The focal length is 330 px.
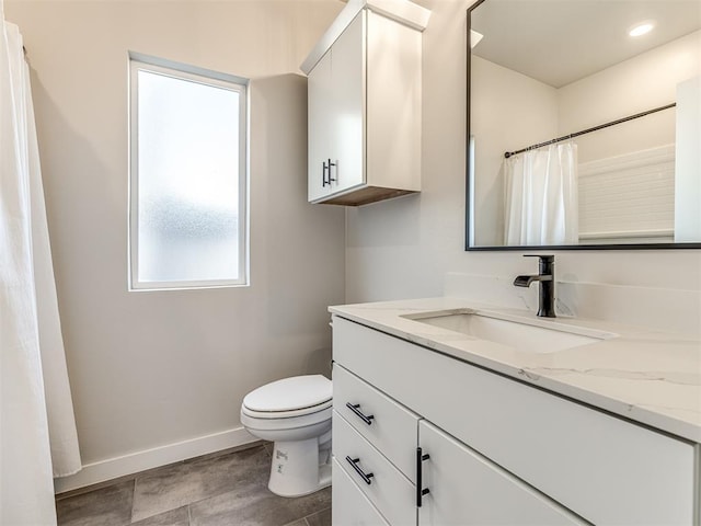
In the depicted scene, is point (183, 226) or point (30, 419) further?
point (183, 226)

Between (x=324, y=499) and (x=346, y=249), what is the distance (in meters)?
1.35

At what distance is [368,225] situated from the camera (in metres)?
1.95

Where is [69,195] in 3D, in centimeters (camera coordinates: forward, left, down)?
(149, 127, -31)

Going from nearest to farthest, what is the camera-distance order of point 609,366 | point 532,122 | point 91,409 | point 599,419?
point 599,419 < point 609,366 < point 532,122 < point 91,409

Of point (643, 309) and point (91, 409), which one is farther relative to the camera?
point (91, 409)

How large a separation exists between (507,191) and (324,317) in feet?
4.36

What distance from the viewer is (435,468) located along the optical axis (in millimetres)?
713

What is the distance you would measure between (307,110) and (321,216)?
655 mm

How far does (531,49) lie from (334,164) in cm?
89

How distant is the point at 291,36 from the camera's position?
6.45 feet

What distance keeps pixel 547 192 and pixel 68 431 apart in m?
2.14

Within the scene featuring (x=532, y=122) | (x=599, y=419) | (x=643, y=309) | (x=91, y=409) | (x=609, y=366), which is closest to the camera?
(x=599, y=419)

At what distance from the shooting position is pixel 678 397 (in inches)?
16.6

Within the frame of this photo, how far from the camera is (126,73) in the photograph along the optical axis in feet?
5.20

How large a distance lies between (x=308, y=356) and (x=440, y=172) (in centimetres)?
135

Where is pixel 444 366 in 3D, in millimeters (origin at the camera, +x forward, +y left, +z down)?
(693, -198, 219)

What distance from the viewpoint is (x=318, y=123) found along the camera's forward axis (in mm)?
1772

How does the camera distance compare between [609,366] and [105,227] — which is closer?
[609,366]

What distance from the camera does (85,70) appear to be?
4.95ft

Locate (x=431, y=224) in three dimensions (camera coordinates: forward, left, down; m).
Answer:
(1.52, -0.37, -0.18)

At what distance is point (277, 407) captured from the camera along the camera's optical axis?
1421 mm

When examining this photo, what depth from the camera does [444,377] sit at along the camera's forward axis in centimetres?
69
